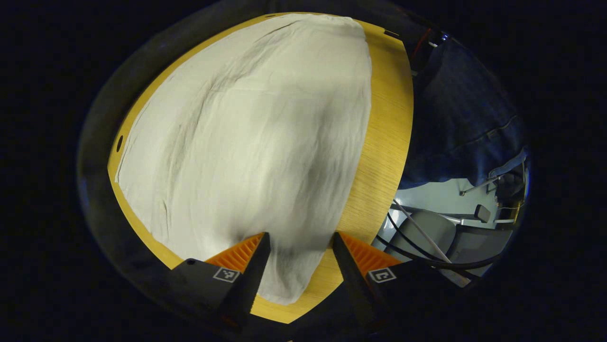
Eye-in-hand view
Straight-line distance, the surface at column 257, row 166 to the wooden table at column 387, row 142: 5.3 inches.
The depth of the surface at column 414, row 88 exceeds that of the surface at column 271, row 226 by 1.0 inches.
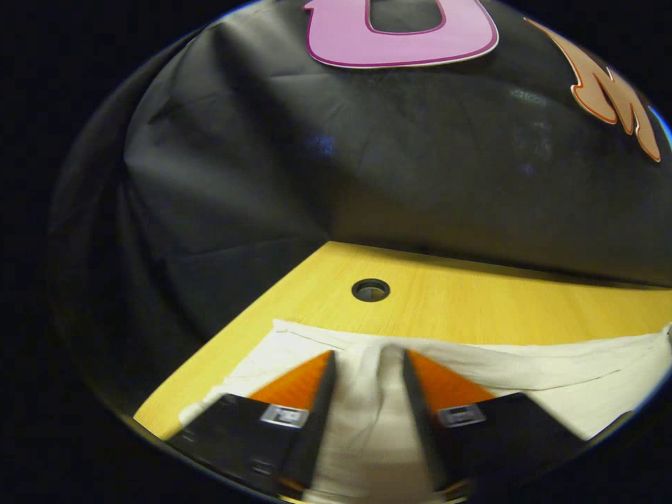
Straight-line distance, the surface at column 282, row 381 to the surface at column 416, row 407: 2.4 inches.
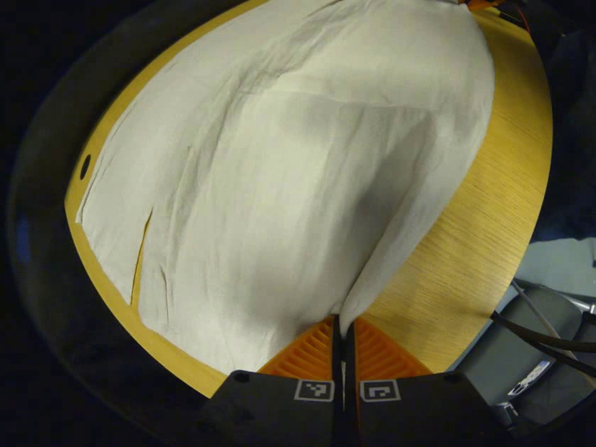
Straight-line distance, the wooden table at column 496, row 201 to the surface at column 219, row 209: 7.5 inches.
